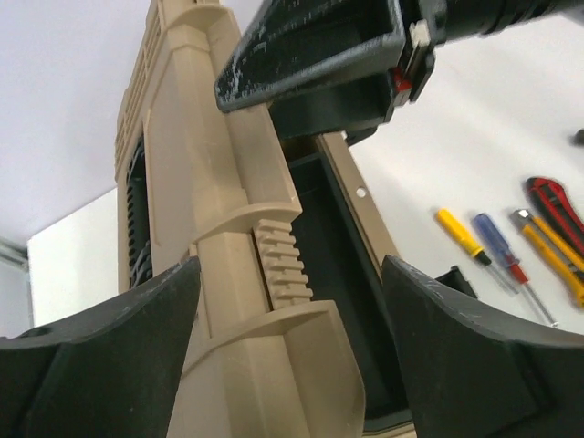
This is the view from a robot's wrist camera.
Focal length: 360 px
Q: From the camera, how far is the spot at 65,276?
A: Roughly 651 millimetres
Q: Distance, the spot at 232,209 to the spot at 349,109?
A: Roughly 99 millimetres
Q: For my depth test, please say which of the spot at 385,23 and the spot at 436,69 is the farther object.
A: The spot at 436,69
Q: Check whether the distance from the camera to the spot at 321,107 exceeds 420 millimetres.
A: No
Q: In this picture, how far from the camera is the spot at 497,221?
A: Roughly 509 millimetres
